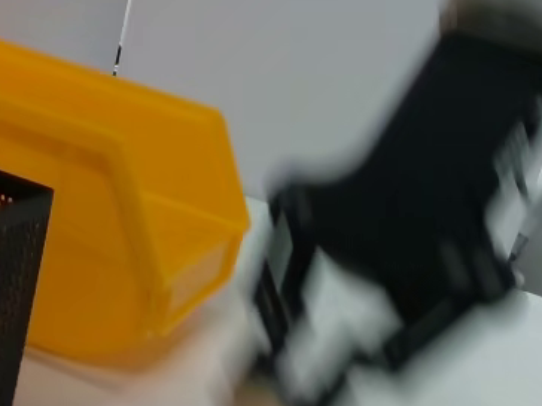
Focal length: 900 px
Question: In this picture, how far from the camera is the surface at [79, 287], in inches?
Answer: 16.7

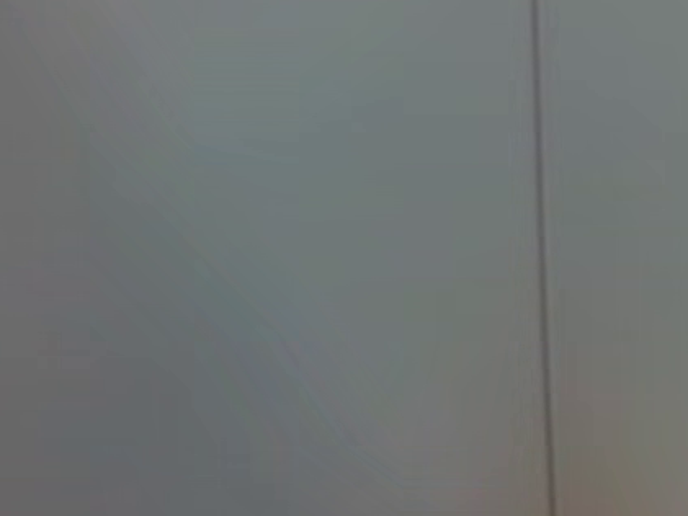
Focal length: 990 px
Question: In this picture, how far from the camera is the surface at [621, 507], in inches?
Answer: 23.7

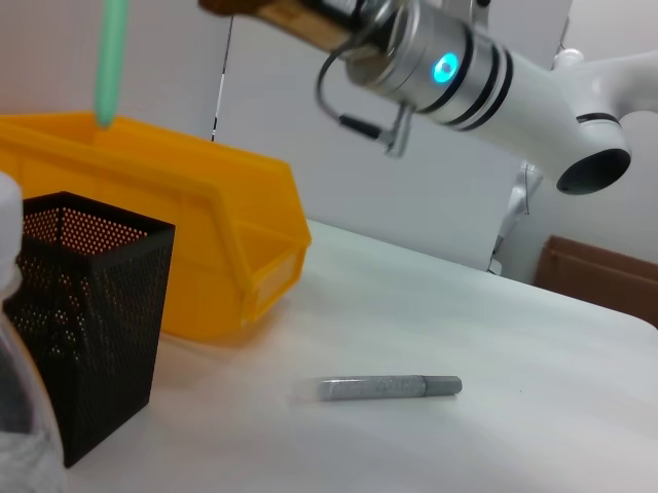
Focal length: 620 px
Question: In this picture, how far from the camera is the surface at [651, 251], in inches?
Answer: 100.0

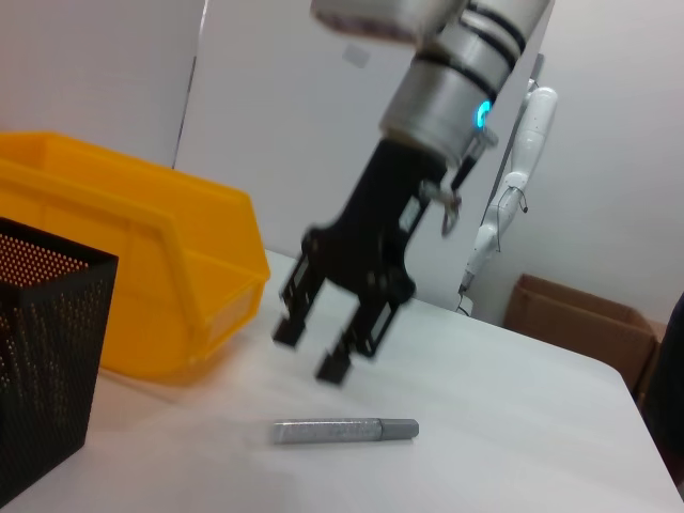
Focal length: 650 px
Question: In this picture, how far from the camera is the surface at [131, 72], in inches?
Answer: 26.8

